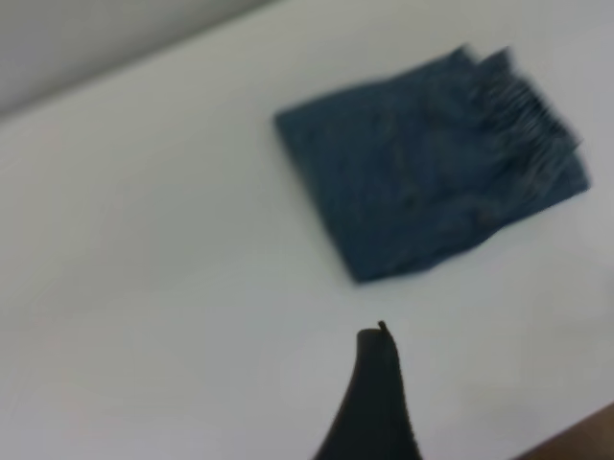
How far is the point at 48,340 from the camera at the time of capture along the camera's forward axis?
21.07 inches

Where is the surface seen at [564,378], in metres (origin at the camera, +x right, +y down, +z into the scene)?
(0.229, 0.129, 0.543)

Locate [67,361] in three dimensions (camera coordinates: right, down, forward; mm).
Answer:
(-220, 112, 530)

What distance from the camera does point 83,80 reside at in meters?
0.649

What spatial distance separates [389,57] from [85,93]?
0.336 m

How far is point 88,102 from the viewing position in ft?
2.103

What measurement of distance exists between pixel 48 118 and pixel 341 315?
376 mm

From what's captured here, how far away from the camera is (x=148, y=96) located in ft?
2.107

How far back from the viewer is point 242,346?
552mm

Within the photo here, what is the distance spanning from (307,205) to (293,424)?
8.37 inches

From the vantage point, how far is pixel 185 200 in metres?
0.595

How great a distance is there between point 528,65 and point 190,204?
1.300 feet

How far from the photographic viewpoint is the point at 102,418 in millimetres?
520

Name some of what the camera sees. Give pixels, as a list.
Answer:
- pants [421, 163]

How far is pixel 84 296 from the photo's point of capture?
1.811 feet
